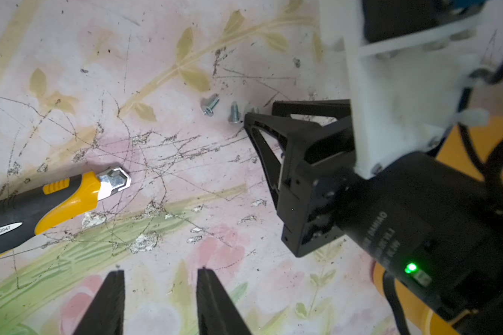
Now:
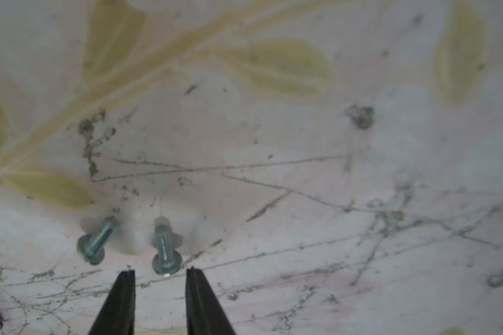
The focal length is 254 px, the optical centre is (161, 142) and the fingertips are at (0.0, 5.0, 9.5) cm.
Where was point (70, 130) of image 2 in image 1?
[212, 52]
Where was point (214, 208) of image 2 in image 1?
[253, 98]
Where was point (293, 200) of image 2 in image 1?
[279, 97]
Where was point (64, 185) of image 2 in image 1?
[201, 78]
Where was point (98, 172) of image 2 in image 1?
[216, 73]
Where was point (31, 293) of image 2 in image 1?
[156, 156]
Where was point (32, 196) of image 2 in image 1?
[186, 82]
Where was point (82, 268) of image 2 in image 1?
[191, 134]
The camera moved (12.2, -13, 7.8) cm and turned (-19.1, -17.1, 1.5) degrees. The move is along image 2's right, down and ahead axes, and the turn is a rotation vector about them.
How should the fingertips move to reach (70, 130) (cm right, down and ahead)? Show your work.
Match in image 1: (212, 52)
Lens distortion: small
Corrected for the turn = (212, 52) rotated by (19.1, 17.1, -1.5) degrees = (318, -86)
Parallax in x = 318 − 70 = 248 px
Pixels from centre = 318 − 161 = 157 px
Depth = (focal length × move right − pixels from centre × move ahead) / parallax = (254 × 12.2 − 157 × 7.8) / 248 = (3098.8 − 1224.6) / 248 = 1874.2 / 248 = 7.6 cm
Right of the camera = (x − centre x) × depth / focal length = (70 − 161) × 7.6 / 254 = -2.7 cm
Down from the camera = (y − centre y) × depth / focal length = (130 − 142) × 7.6 / 254 = -0.4 cm
From the fingertips = (right, down, depth) − fingertips = (-2.7, -0.4, 7.6) − (0.0, 5.0, 9.5) = (-2.7, -5.4, -1.9) cm
Between the fingers? no
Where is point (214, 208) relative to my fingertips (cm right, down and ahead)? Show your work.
Match in image 1: (253, 98)
Lens distortion: small
Corrected for the turn = (253, 98) rotated by (19.1, 17.1, -1.5) degrees = (373, -23)
Parallax in y = -23 − 208 = -231 px
Pixels from centre = -23 − 142 = -165 px
Depth = (focal length × move down − pixels from centre × move ahead) / parallax = (254 × (-13) − (-165) × 7.8) / (-231) = (-3302 − (-1287)) / (-231) = -2015 / (-231) = 8.7 cm
Right of the camera ≈ 1.8 cm
Down from the camera ≈ 2.1 cm
From the fingertips = (right, down, depth) − fingertips = (1.8, 2.1, 8.7) − (0.0, 5.0, 9.5) = (1.8, -2.9, -0.8) cm
Between the fingers? no
